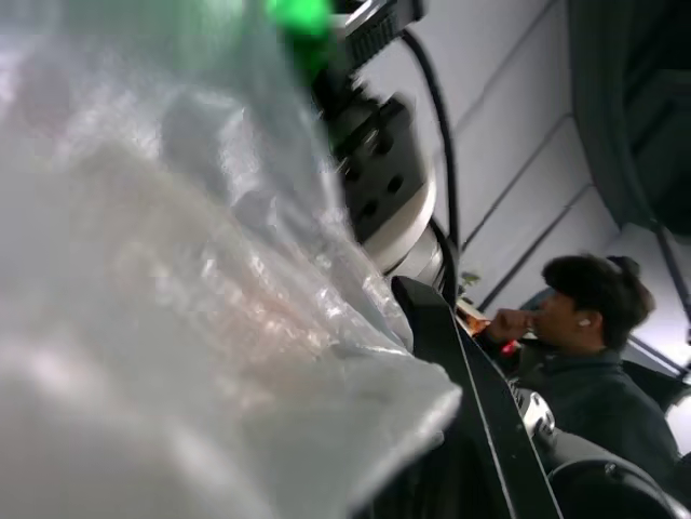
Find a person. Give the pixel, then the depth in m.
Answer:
(590, 345), 0.930 m

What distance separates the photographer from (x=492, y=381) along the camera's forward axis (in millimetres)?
68

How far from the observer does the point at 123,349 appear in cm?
6.3

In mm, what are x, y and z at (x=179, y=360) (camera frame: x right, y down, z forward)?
(-25, 15, 64)

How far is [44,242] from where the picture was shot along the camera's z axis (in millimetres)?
72

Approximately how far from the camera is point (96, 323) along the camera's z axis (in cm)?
6.5

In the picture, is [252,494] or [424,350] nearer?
[252,494]

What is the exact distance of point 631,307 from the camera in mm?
914

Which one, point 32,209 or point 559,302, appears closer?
point 32,209

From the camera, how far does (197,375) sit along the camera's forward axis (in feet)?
0.207

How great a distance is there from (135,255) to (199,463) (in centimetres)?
4.1

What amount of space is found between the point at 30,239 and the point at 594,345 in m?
1.061

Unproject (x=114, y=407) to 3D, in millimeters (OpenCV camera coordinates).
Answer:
(-31, 20, 57)

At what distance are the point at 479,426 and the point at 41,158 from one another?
0.097m

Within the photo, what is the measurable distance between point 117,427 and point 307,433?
25mm

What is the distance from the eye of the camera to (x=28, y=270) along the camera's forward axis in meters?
0.067

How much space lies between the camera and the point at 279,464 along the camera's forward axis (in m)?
0.055

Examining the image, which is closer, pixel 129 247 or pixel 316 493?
pixel 316 493
